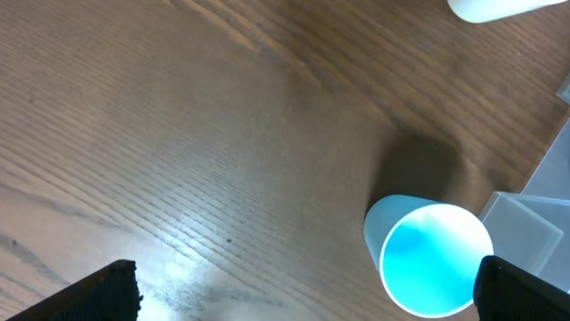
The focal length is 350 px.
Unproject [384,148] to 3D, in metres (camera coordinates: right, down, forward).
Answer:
(0.087, -0.010, 0.303)

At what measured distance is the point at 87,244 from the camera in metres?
0.30

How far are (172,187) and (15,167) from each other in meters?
0.12

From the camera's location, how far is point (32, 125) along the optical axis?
0.29m

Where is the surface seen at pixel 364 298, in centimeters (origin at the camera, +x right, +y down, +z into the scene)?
(7.2, 12.4, 31.6)

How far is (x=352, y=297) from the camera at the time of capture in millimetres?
316

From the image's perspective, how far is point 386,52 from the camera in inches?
11.61

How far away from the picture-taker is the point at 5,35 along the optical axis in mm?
282

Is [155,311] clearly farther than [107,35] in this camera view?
Yes

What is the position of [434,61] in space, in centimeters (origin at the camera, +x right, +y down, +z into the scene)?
(12.9, -8.6, 29.7)

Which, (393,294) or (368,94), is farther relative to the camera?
(368,94)

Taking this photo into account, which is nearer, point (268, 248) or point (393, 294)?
point (393, 294)

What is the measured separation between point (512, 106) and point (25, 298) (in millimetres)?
450

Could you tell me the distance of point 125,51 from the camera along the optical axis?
287 mm

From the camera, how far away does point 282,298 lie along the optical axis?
31.3cm

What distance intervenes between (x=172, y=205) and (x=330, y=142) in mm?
143

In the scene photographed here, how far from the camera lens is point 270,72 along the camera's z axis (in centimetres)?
29.3

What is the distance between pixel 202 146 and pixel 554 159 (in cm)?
31.2

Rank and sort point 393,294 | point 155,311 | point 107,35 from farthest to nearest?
1. point 155,311
2. point 107,35
3. point 393,294

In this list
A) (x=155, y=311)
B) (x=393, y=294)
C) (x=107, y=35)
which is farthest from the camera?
(x=155, y=311)

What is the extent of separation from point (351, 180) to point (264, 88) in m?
0.11

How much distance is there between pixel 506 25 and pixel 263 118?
22.7cm

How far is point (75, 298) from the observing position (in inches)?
3.01
